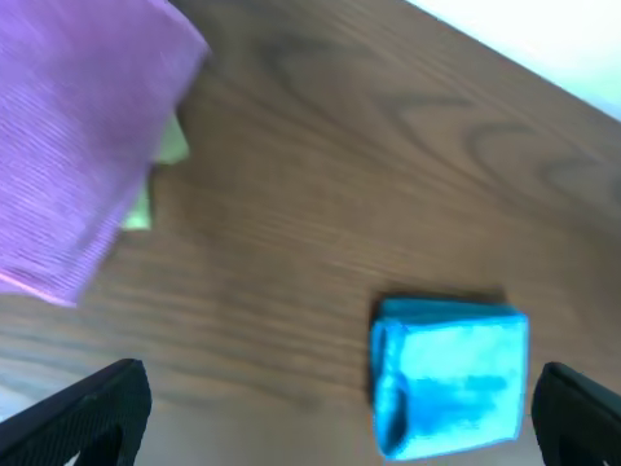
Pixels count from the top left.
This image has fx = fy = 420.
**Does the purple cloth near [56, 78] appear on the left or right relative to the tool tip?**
left

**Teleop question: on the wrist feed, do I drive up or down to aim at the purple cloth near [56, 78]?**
up

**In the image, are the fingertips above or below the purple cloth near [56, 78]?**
below

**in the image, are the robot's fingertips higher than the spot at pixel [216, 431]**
yes

